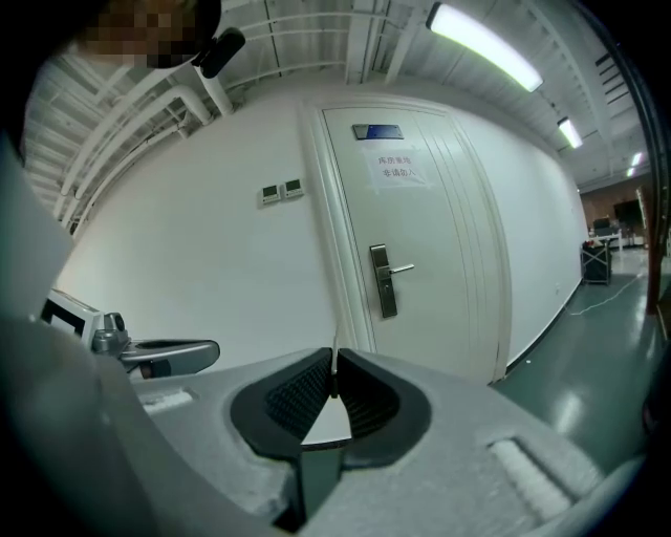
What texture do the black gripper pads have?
Their inner faces have a fine, ridged, grid-like texture.

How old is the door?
I can't tell the door's age from the photo.

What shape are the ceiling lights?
Long, straight tubes or bars

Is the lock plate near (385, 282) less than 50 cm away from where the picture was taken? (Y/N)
N

